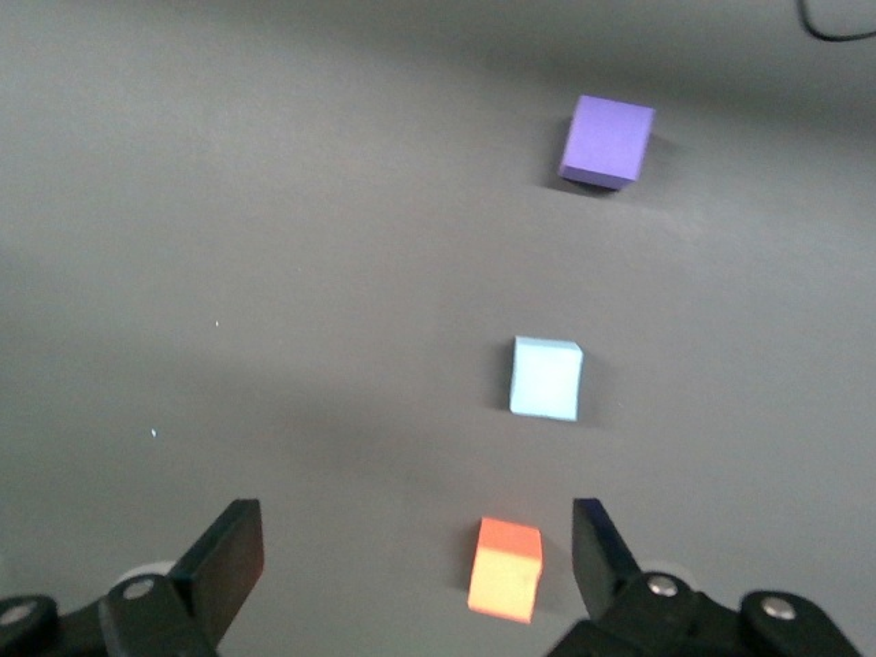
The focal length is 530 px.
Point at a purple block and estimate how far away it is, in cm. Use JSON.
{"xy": [607, 143], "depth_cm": 44.3}
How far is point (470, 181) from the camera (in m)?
0.517
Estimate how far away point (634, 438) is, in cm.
52.2
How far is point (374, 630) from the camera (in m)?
0.582
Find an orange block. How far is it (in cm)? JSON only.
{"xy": [507, 571], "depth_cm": 49.3}
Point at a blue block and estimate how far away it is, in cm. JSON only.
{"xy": [545, 379], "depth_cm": 48.1}
